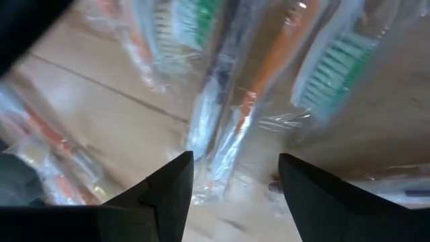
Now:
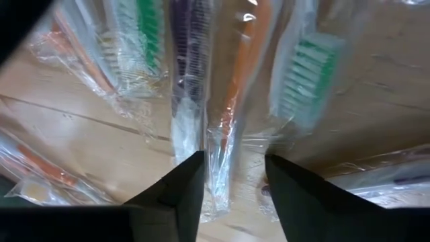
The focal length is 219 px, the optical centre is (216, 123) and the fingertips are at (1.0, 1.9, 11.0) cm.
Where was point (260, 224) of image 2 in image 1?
[261, 220]
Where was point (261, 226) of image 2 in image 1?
[261, 223]
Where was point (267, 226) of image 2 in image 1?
[270, 223]
